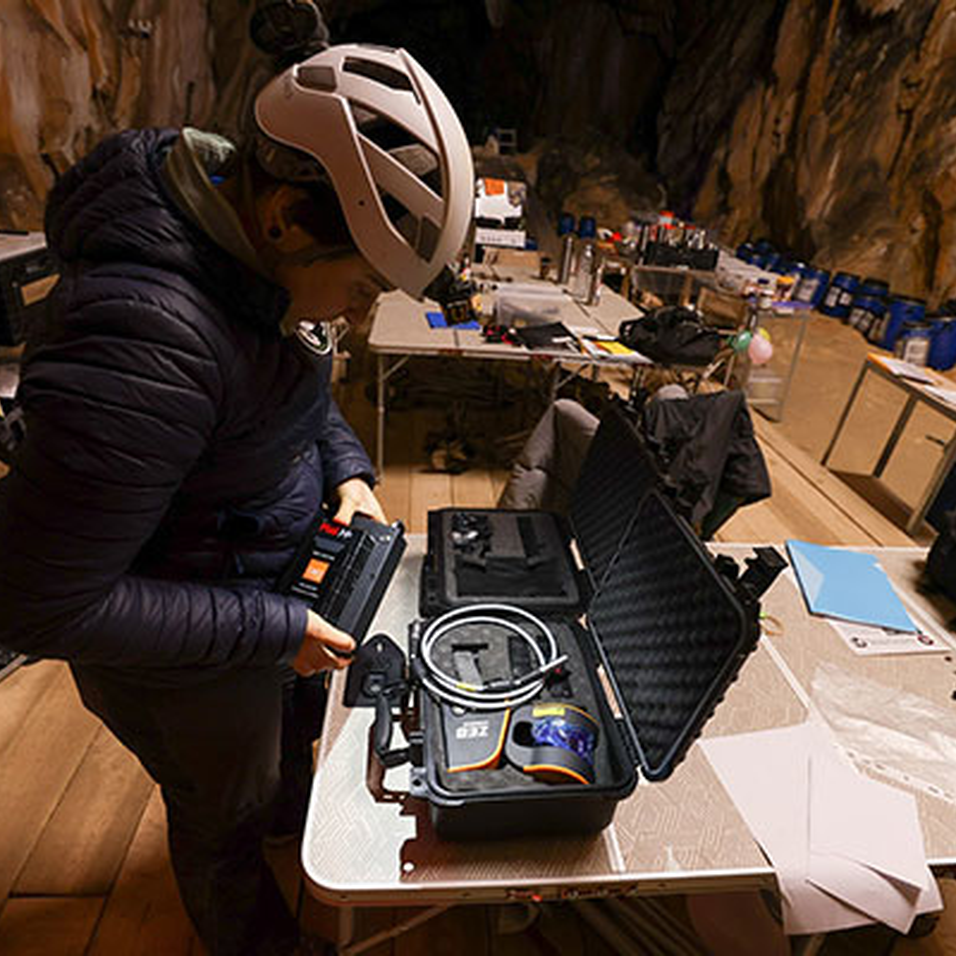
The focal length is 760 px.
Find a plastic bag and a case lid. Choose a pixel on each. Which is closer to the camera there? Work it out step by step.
Plastic bag: at (916, 742), depth: about 110.2 cm
Case lid: at (668, 634), depth: about 97.2 cm
Compare the depths: 97.2 < 110.2
Closer: case lid
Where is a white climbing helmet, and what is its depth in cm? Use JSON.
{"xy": [376, 154], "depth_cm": 71.2}
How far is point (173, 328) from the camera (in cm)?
68.9
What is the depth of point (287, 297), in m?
0.78
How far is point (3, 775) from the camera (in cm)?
154.0
